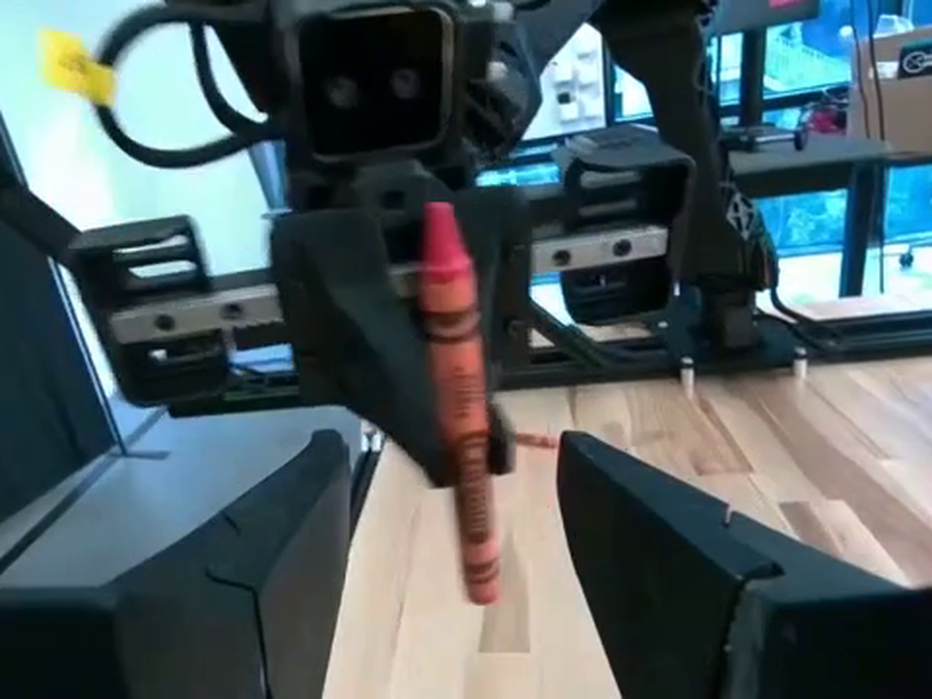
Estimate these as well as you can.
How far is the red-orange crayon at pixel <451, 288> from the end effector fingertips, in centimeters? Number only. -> 2.9
